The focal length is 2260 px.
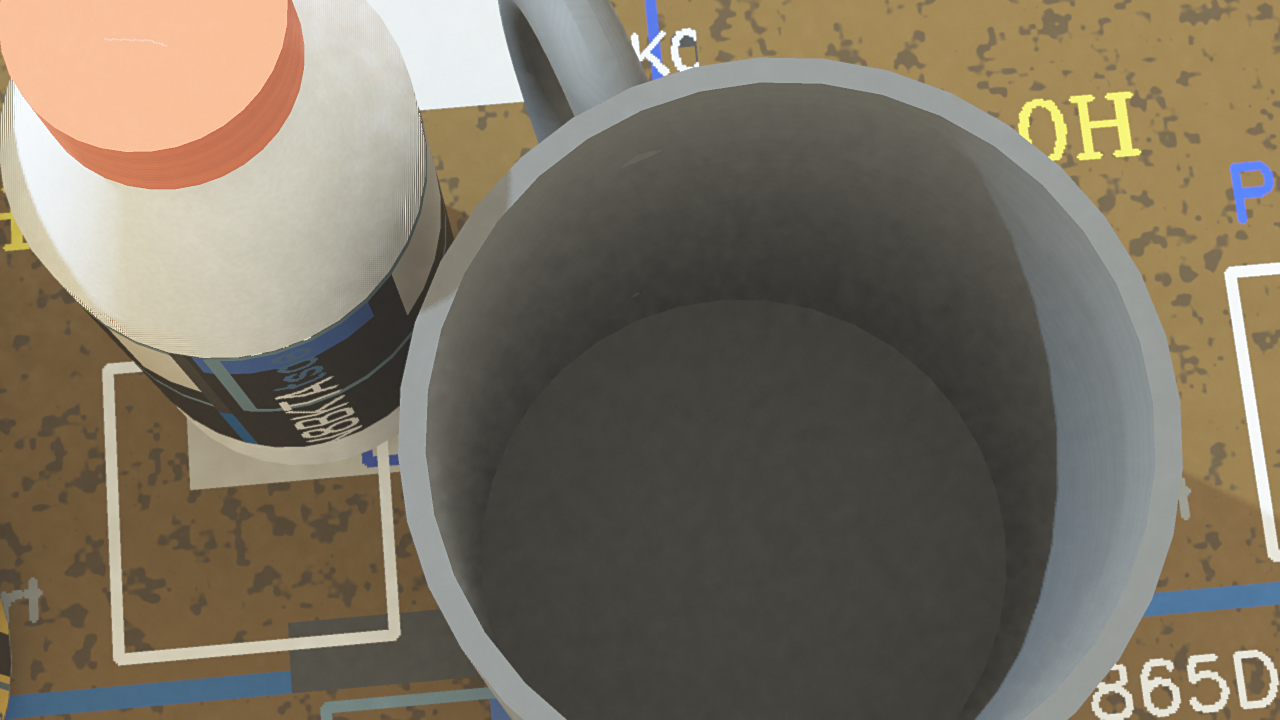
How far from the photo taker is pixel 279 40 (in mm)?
234

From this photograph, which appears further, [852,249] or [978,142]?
[852,249]

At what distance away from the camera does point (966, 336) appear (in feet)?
1.042

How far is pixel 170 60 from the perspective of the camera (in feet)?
0.766

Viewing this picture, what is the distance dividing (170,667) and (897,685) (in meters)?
0.110

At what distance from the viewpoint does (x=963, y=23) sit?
1.203 ft

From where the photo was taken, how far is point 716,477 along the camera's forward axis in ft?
1.133

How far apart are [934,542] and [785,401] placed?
0.103 feet

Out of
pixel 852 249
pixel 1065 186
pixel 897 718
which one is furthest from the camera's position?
pixel 897 718

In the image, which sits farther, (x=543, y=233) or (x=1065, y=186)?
(x=543, y=233)

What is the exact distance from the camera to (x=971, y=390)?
1.095 ft

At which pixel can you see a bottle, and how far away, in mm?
[232, 204], 250 mm

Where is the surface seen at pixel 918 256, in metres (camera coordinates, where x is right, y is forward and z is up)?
(0.037, 0.304, 0.014)

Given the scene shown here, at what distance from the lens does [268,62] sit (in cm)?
23.4

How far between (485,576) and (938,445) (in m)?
0.072

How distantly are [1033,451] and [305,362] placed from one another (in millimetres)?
102

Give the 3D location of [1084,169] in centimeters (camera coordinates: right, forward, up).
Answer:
(7.1, 36.1, 3.0)

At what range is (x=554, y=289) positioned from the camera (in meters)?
0.302
